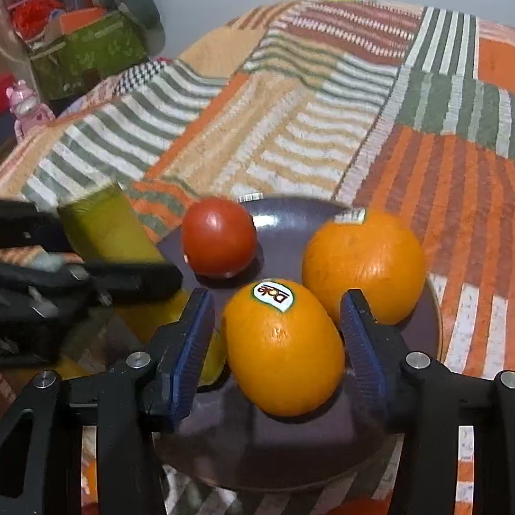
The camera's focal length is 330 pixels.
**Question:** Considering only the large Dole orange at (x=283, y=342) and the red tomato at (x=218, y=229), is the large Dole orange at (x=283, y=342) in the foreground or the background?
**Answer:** The foreground.

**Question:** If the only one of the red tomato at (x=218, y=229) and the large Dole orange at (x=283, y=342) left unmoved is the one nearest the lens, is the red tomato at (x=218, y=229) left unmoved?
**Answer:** No.

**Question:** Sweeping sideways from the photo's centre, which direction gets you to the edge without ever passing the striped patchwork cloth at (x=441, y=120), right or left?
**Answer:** Left.

